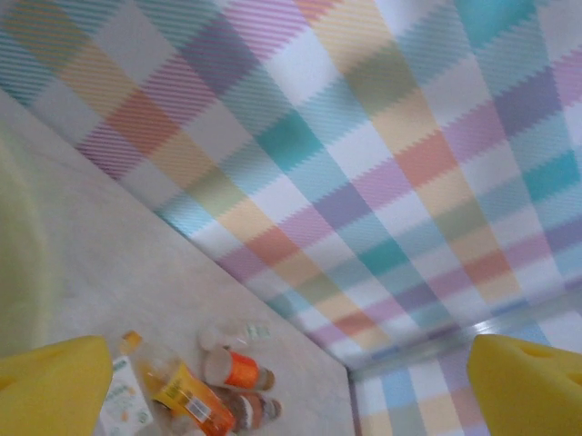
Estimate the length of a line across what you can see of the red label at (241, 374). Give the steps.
Physical size ~ 4.9 cm
Opposite edges: (240, 386), (245, 356)
Size in pixels = sqrt((245 - 240)**2 + (386 - 356)**2) = 30 px
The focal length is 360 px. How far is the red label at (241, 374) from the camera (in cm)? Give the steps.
Distance from the camera = focal length * physical size / size in pixels = 360 * 4.9 / 30 = 58.8 cm
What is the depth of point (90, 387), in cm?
8.5
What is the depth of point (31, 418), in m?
0.066
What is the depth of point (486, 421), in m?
0.087
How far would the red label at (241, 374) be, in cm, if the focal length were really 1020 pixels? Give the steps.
Distance from the camera = focal length * physical size / size in pixels = 1020 * 4.9 / 30 = 166.6 cm
